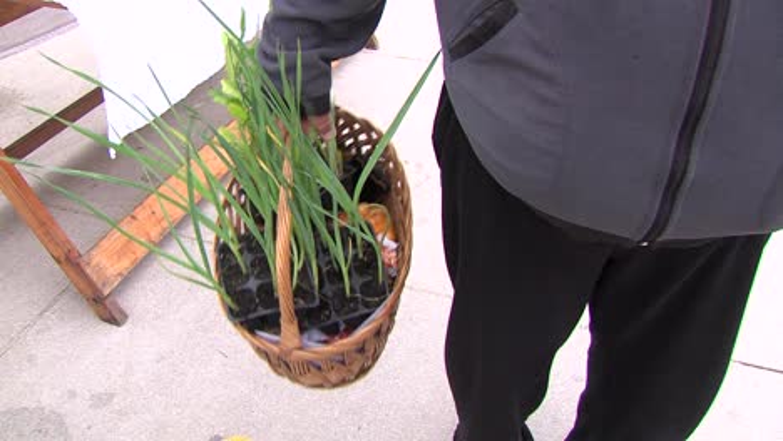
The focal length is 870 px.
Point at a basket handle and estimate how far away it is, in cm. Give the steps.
Pixel: (285, 264)
Endpoints: (286, 136), (288, 351)
Size in pixels = sqrt((288 - 286)^2 + (351 - 136)^2) = 215 px
Physical size ≈ 28.5 cm
Distance = focal length * physical size / size in pixels = 870 * 28.5 / 215 = 115.3 cm
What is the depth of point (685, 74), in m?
0.915
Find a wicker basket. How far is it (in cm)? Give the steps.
Pixel: (380, 326)
Endpoints: (310, 386), (377, 129)
Size in pixels = sqrt((377 - 310)^2 + (386 - 129)^2) = 266 px
Physical size ≈ 37.7 cm
Distance = focal length * physical size / size in pixels = 870 * 37.7 / 266 = 123.3 cm
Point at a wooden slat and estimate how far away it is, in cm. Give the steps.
Pixel: (143, 228)
Endpoints: (94, 279), (233, 124)
Size in pixels = sqrt((233 - 94)^2 + (279 - 124)^2) = 208 px
Physical size ≈ 48.4 cm
Distance = focal length * physical size / size in pixels = 870 * 48.4 / 208 = 202.4 cm
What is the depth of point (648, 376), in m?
1.307
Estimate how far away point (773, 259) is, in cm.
206.0
